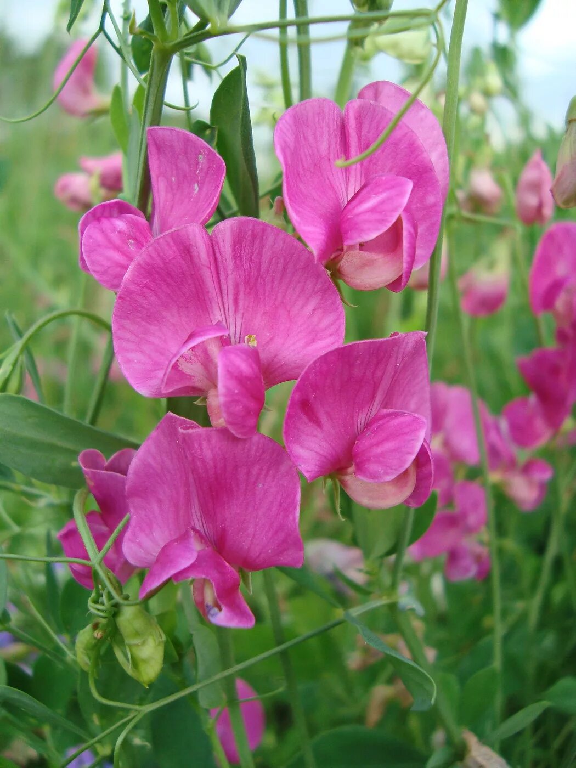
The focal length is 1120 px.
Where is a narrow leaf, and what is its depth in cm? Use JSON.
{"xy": [237, 138], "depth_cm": 14.0}
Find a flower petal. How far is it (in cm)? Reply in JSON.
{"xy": [314, 172], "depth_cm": 13.2}
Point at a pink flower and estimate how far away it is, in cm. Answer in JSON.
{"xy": [225, 316], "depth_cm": 13.2}
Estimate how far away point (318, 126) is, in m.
0.131
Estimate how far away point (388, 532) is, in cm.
15.3
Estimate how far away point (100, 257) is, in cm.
13.0
